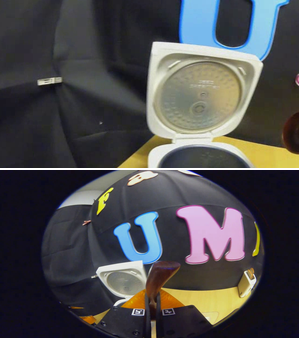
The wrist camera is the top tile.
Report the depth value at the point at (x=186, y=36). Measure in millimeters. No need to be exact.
522 mm
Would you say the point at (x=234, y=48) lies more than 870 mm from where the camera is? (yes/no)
no
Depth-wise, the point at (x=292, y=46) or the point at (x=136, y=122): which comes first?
the point at (x=292, y=46)
